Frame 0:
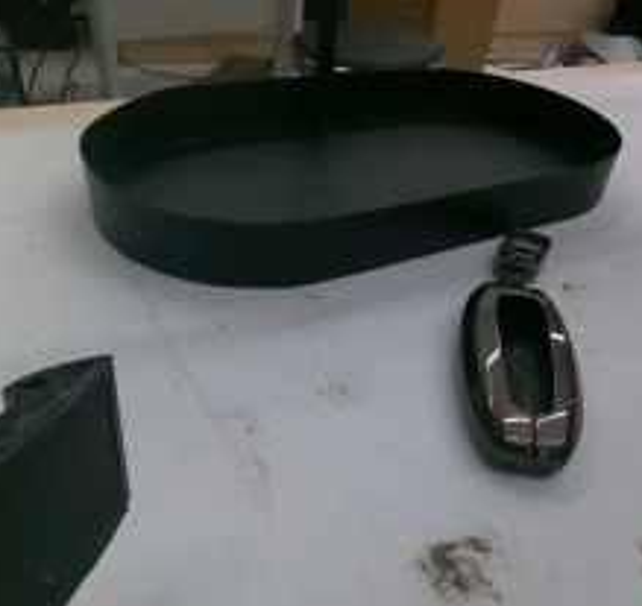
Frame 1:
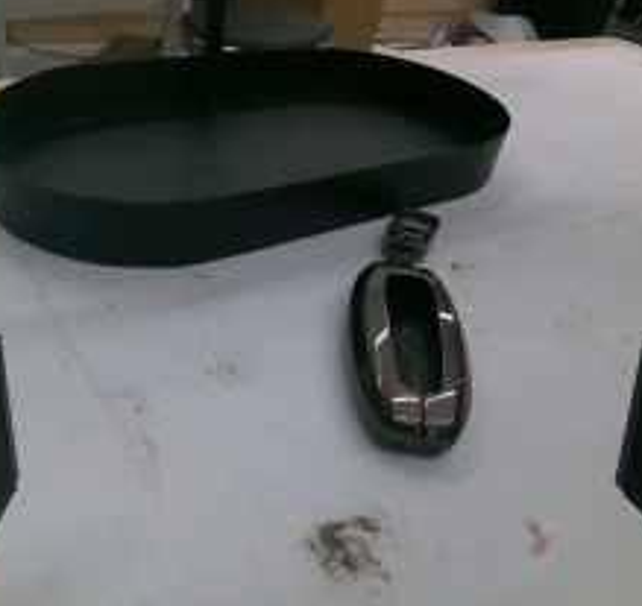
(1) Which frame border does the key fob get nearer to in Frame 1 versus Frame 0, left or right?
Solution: left
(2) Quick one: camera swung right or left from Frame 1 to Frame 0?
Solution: left
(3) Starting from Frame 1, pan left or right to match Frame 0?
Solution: left
